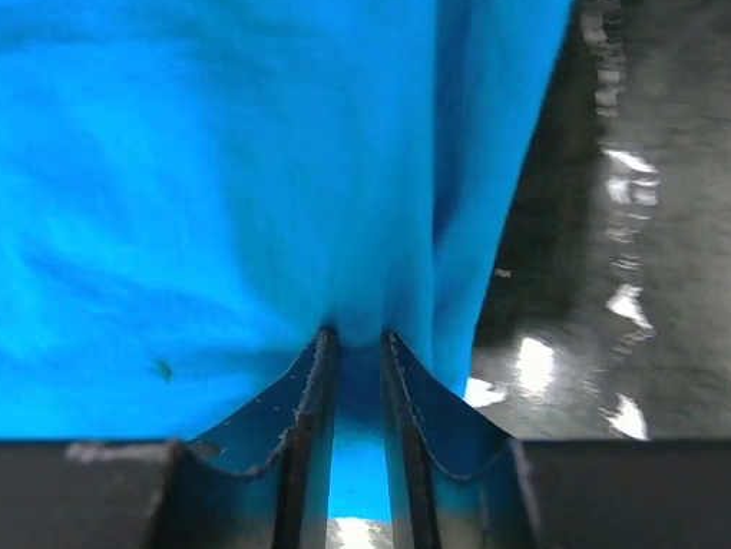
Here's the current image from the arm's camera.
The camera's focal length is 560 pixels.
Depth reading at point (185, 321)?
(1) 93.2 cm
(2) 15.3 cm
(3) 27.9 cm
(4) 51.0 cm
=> 2
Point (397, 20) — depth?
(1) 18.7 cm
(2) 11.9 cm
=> 2
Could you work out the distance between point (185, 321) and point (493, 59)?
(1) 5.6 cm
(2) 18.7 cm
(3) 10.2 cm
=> 3
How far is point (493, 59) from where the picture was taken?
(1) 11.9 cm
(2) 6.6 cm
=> 1
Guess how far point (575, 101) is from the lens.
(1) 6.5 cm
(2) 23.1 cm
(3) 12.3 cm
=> 3
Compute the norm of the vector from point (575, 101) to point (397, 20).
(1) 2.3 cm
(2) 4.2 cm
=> 2
